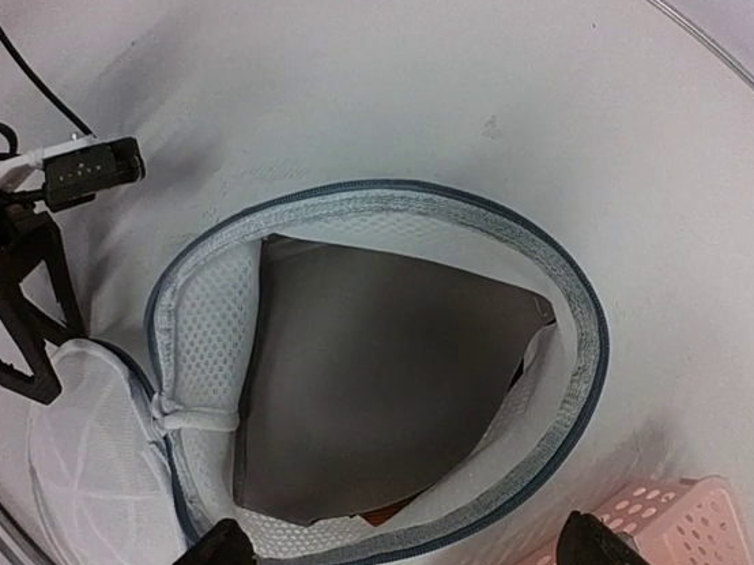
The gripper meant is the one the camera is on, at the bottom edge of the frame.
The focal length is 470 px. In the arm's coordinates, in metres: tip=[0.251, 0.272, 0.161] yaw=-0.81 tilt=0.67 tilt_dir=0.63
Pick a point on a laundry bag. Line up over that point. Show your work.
Laundry bag: at (202, 312)
Going straight down, the gripper lands at: (378, 461)
Error right in the image ≈ -0.079 m
Error up in the image ≈ 0.070 m
Image right, in the arm's axes = (cos(yaw), sin(yaw)) = (cos(-0.81), sin(-0.81)) = (0.689, -0.724)
Image up, in the arm's axes = (-sin(yaw), cos(yaw)) = (0.724, 0.689)
Move = error right × image right + error up × image up = -0.079 × (0.689, -0.724) + 0.070 × (0.724, 0.689) = (-0.004, 0.105) m
New position = tip + move = (0.251, 0.272) + (-0.004, 0.105) = (0.247, 0.377) m
Distance to move = √((-0.004)² + 0.105²) = 0.105 m
Lined up already (within 0.02 m)? 0.105 ≥ 0.02, so no
